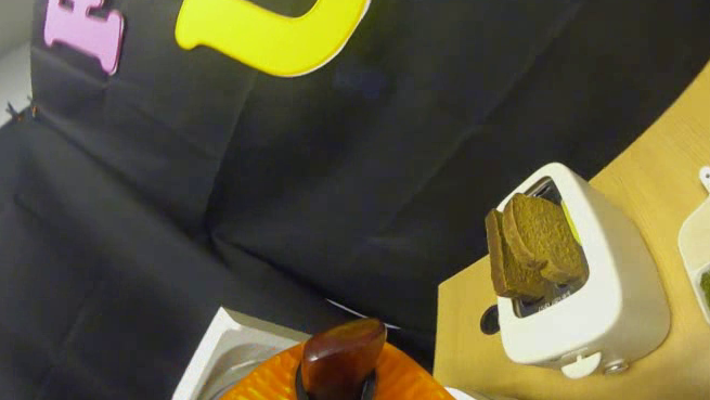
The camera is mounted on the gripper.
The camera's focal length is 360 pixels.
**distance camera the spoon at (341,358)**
From the viewpoint of this photo, the spoon at (341,358) is 9.7 centimetres away.

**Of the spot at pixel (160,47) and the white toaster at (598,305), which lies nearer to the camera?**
Of the spot at pixel (160,47) and the white toaster at (598,305), the shallower in depth is the white toaster at (598,305).

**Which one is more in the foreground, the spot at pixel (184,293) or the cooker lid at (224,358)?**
Between the cooker lid at (224,358) and the spot at pixel (184,293), the nearer to the camera turns out to be the cooker lid at (224,358).

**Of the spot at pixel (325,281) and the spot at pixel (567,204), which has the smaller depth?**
Depth-wise, of the spot at pixel (325,281) and the spot at pixel (567,204), the nearer is the spot at pixel (567,204).

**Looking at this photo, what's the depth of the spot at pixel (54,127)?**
The depth of the spot at pixel (54,127) is 62.7 centimetres.

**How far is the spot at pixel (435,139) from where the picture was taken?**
Along the camera's viewing axis, the spot at pixel (435,139) is 55.8 centimetres out.

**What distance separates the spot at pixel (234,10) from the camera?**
Along the camera's viewing axis, the spot at pixel (234,10) is 46.2 centimetres out.

